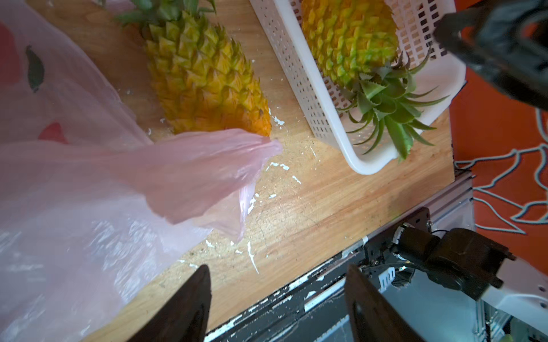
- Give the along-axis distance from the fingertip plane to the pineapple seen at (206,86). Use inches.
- 4.3 inches
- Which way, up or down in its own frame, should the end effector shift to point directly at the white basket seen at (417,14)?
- up
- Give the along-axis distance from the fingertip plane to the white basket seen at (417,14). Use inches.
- 12.0 inches
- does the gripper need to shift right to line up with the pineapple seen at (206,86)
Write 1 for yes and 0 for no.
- 0
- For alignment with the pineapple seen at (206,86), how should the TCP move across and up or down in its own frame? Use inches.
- 2.3 inches to the left / 2.8 inches up
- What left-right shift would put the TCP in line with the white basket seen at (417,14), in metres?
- 0.220 metres to the right
